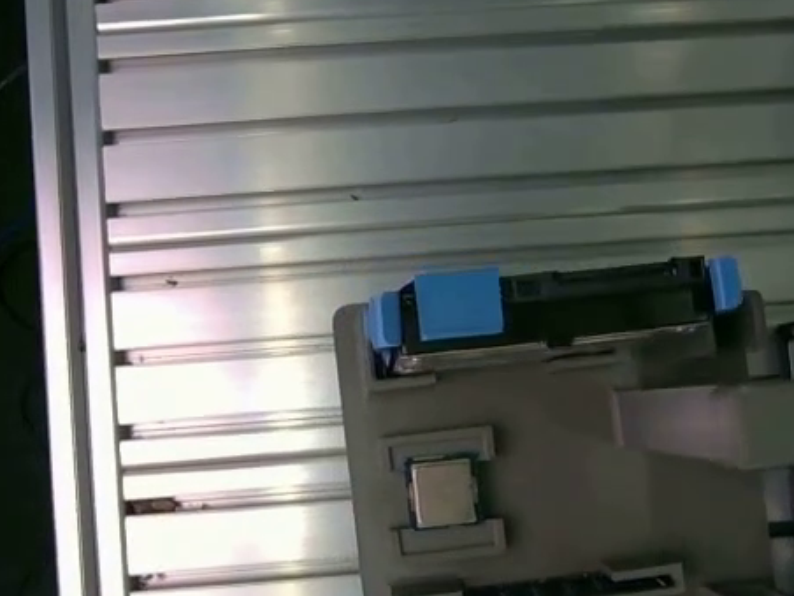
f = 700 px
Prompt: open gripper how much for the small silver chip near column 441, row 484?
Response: 3.4 centimeters

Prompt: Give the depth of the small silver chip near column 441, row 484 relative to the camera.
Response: 35.1 centimeters

